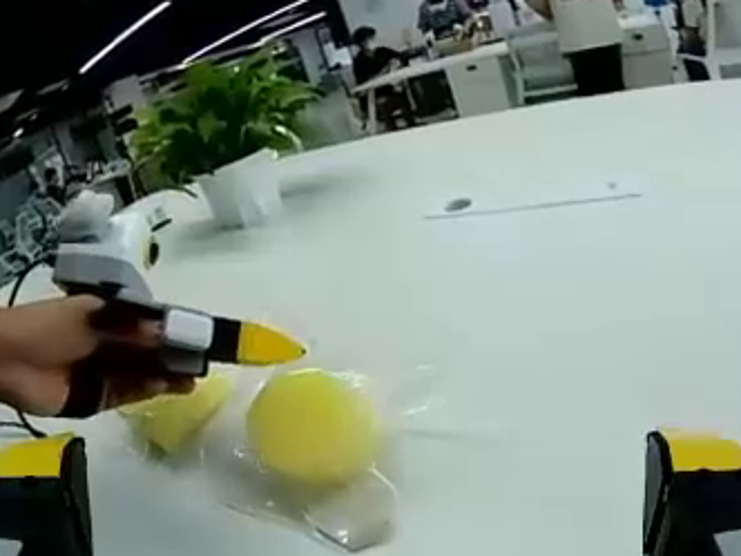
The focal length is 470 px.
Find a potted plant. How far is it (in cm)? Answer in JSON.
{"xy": [217, 130], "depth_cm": 80.0}
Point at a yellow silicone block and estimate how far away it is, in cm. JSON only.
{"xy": [311, 423], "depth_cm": 26.3}
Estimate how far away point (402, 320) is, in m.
0.43
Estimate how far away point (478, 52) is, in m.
3.12
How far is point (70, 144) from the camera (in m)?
5.46
